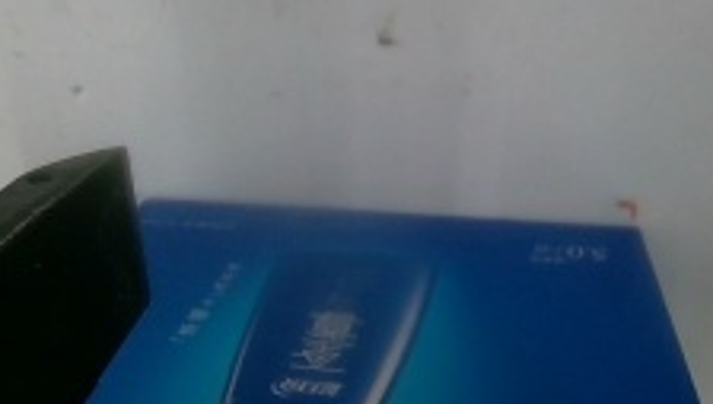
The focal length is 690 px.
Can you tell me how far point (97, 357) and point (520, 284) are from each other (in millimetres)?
210

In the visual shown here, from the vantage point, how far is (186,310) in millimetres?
268

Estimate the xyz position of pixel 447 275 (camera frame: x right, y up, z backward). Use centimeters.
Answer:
(3.8, -2.9, -28.2)

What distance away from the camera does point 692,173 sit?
29.7 cm

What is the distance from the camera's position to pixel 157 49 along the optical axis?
32.2 cm

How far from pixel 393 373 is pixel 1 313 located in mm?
173

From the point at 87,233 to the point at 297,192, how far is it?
257 mm

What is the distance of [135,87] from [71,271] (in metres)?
0.269

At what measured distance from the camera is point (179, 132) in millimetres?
339

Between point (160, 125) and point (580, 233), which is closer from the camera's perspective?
point (580, 233)

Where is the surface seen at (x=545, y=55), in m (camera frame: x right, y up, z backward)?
(0.082, 0.063, -0.287)

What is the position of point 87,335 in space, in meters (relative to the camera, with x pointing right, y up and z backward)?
(-0.032, -0.016, -0.085)

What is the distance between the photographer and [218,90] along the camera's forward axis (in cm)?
32.5

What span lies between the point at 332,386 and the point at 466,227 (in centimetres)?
11.9

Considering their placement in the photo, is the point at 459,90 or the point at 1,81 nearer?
the point at 459,90

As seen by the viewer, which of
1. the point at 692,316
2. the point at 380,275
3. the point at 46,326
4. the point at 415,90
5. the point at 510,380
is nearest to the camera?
the point at 46,326

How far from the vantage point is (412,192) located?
1.077 ft

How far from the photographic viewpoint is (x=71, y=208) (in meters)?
0.081

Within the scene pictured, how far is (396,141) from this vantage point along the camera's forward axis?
0.318 metres

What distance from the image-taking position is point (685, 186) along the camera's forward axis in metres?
0.300

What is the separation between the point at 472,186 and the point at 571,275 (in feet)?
0.213

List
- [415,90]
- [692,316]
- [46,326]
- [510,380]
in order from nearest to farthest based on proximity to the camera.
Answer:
[46,326], [510,380], [415,90], [692,316]

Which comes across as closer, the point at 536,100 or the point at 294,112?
the point at 536,100
